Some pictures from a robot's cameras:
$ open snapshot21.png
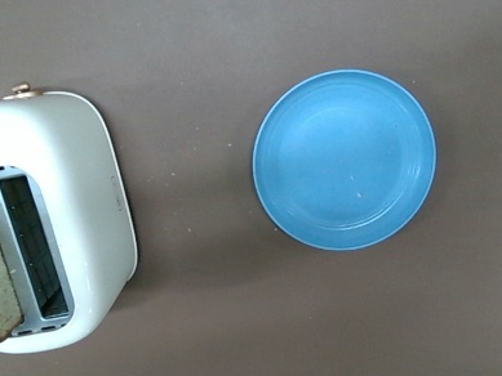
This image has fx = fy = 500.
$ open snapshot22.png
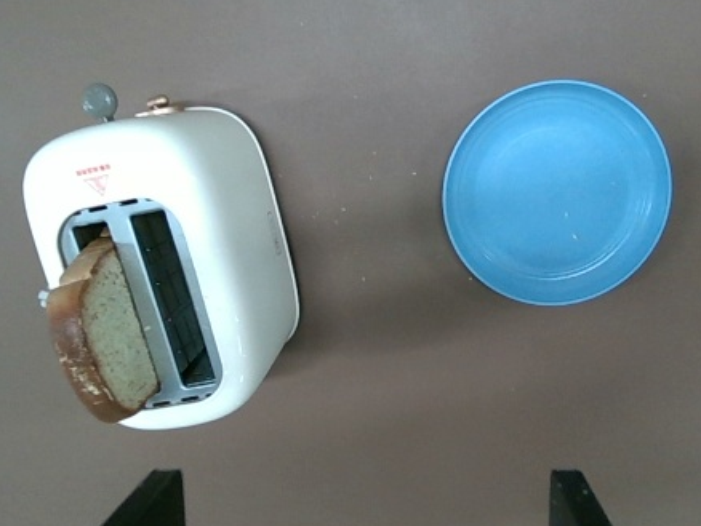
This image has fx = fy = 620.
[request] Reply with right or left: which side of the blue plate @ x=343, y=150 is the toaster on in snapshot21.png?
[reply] left
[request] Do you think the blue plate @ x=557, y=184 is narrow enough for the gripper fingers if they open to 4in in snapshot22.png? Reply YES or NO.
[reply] NO
